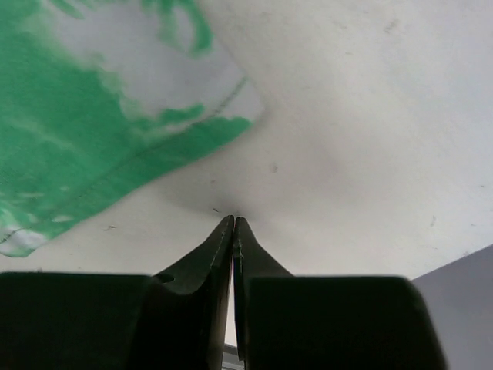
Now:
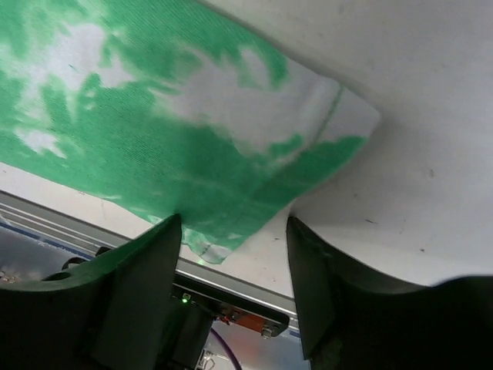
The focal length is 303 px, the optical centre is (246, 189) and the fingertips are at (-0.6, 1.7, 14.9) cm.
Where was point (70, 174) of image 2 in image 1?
out of view
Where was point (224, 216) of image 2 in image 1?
[63, 189]
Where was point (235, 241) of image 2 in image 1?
[60, 226]
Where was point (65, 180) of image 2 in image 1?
out of view
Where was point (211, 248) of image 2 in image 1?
[17, 235]
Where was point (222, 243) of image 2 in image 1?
[39, 228]
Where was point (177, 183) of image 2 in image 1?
[16, 131]
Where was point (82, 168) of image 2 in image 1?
out of view
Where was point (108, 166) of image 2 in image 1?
out of view
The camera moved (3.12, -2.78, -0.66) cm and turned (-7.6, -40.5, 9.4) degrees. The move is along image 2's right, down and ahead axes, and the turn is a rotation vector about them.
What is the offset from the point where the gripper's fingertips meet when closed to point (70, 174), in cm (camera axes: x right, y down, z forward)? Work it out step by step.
Match in image 1: out of view, so can't triangulate
Depth ~ 13.7 cm
Right of the camera = (x - centre x) * depth / focal length = (70 - 246) * 13.7 / 303 = -8.0 cm
Down from the camera = (y - centre y) * depth / focal length = (174 - 189) * 13.7 / 303 = -0.7 cm
Offset = (right, down, depth) - fingertips = (-8.0, -0.7, 13.7) - (-0.6, 1.7, 14.9) = (-7.4, -2.4, -1.2) cm
Between the fingers? no
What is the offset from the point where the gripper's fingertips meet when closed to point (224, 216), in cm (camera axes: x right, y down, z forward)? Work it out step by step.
Match in image 1: (63, 189)
Lens distortion: small
With the camera's turn undone = (63, 189) rotated by (7.6, 40.5, -9.4) degrees = (294, 159)
Shift in x = 294 - 224 = 70 px
Pixels from centre = 294 - 246 = 48 px
Depth = (focal length * move right - pixels from centre * move ahead) / shift = (303 * 3.12 - 48 * (-0.66)) / 70 = (945.36 - (-31.68)) / 70 = 977.04 / 70 = 14.0 cm
Right of the camera = (x - centre x) * depth / focal length = (224 - 246) * 14.0 / 303 = -1.0 cm
Down from the camera = (y - centre y) * depth / focal length = (216 - 189) * 14.0 / 303 = 1.2 cm
Offset = (right, down, depth) - fingertips = (-1.0, 1.2, 14.0) - (-0.6, 1.7, 14.9) = (-0.4, -0.5, -0.9) cm
Between the fingers? yes
